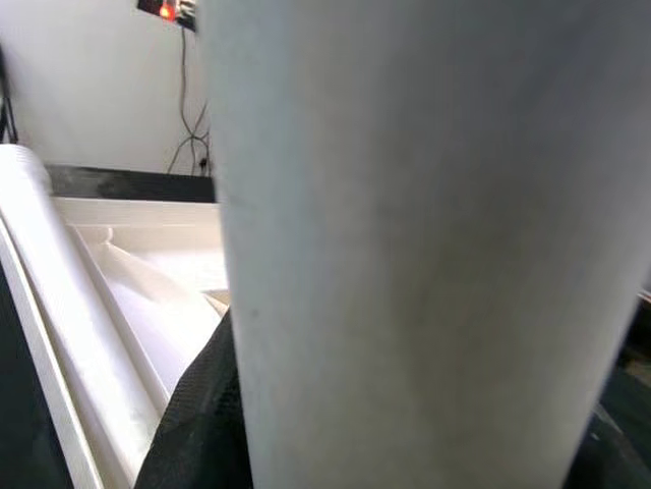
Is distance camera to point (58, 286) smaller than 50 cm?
Yes
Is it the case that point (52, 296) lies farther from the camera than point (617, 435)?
Yes
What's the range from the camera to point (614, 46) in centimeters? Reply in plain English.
In camera coordinates, point (614, 46) has a depth of 4.0 cm.
